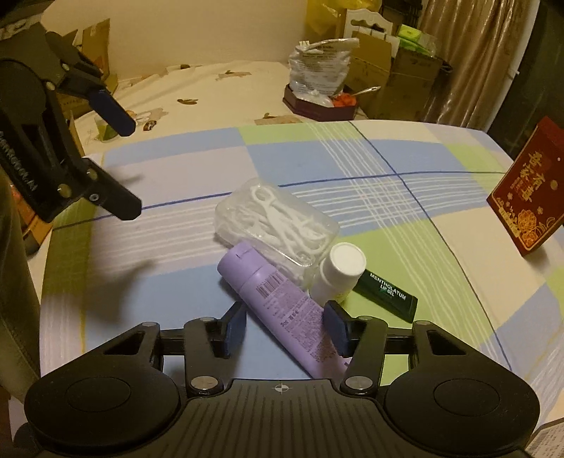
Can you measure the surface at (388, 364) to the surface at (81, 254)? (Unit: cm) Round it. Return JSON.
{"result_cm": 26}

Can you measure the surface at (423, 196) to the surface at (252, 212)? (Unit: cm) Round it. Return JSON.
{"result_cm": 21}

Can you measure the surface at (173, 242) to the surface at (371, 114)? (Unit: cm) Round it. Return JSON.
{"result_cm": 110}

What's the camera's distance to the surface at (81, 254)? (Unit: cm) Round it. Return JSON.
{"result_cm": 18}

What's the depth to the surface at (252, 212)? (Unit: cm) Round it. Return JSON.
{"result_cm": 20}

